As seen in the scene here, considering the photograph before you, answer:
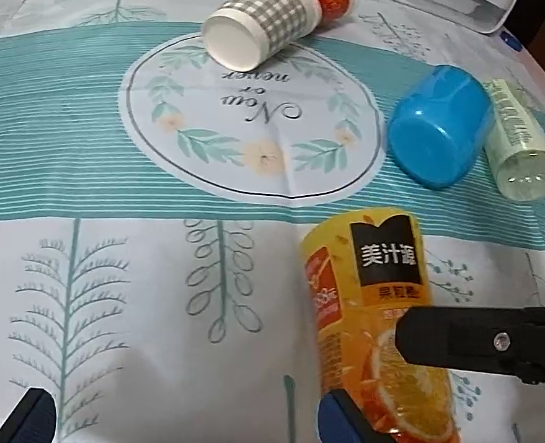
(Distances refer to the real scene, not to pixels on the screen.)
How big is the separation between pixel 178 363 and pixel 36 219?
0.119 m

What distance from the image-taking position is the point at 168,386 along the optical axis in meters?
0.162

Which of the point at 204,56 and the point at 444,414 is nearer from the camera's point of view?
the point at 444,414

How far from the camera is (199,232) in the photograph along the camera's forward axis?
20.9 cm

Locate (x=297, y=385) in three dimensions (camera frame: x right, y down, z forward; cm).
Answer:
(1.5, 7.9, 17.7)

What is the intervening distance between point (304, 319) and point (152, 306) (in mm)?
79

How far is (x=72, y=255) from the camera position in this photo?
184mm

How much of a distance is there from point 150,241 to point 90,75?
0.165 m

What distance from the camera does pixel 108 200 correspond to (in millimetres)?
208

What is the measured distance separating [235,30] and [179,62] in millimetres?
58

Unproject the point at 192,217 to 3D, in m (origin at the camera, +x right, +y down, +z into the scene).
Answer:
(-0.045, -0.003, 0.214)

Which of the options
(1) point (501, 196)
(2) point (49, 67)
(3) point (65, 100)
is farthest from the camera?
(1) point (501, 196)

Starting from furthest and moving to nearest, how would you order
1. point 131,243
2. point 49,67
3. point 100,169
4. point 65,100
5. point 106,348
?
point 49,67, point 65,100, point 100,169, point 131,243, point 106,348

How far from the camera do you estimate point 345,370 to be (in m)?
0.138

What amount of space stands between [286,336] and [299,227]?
0.218 feet

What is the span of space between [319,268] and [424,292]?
1.88 inches

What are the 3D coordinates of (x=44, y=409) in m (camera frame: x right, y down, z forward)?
(-0.065, 0.054, 0.086)

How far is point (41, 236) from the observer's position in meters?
0.185

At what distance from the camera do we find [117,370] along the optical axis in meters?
0.159

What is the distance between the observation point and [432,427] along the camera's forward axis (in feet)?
0.384

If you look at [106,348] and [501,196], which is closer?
[106,348]

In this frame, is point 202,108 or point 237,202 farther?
point 202,108

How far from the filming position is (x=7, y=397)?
0.448 feet
